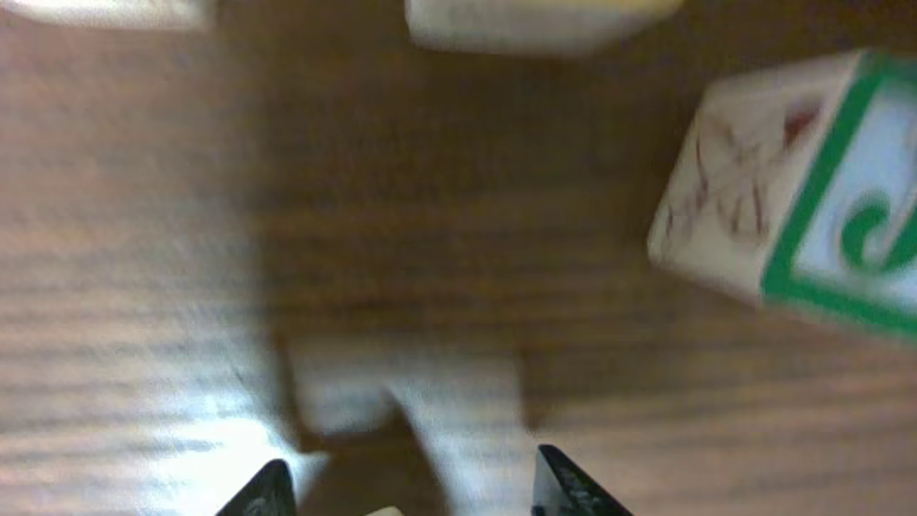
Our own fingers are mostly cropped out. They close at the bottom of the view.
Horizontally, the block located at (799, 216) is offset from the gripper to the right.
